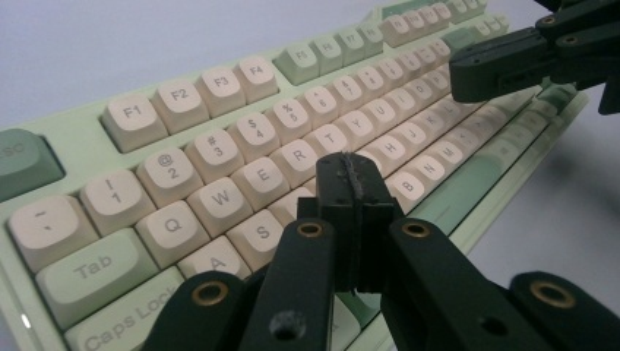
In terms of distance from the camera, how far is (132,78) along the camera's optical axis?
6.92 inches

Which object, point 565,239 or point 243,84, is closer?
point 243,84

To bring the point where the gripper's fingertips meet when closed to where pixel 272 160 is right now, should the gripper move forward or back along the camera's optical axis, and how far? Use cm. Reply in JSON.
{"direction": "forward", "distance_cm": 1.8}

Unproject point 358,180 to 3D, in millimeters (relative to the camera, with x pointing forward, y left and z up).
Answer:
(84, -13, -2)

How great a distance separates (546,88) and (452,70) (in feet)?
0.446

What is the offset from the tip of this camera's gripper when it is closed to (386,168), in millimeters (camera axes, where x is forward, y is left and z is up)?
(34, -25, 9)

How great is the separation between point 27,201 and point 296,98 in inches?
4.23

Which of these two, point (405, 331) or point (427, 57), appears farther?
point (427, 57)

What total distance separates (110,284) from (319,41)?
0.144 metres

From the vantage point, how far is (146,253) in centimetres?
9.8

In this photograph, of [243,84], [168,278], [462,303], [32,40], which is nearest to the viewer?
[462,303]

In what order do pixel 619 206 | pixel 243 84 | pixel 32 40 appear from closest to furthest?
pixel 243 84 → pixel 32 40 → pixel 619 206

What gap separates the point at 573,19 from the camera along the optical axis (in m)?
0.141

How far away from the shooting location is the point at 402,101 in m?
0.171

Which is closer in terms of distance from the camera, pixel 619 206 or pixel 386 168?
pixel 386 168

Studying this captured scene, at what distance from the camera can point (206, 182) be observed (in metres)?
0.118

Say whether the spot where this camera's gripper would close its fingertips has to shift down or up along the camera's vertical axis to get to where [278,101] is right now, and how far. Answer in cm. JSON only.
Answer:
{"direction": "up", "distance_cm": 4.2}

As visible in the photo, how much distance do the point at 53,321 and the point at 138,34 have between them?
17.2cm

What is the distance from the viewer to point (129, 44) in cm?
18.9

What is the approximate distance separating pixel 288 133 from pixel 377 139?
0.150 ft

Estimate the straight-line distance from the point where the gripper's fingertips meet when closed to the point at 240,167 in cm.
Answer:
4.1

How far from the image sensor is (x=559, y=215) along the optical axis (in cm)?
20.0

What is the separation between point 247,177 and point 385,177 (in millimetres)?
64

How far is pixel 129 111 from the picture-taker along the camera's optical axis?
0.115m

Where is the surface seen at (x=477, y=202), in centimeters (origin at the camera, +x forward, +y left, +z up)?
(15.2, -8.1, -1.3)

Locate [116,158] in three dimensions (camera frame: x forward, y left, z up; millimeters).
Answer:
(114, 70, 6)

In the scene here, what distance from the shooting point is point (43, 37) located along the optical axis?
0.176 m
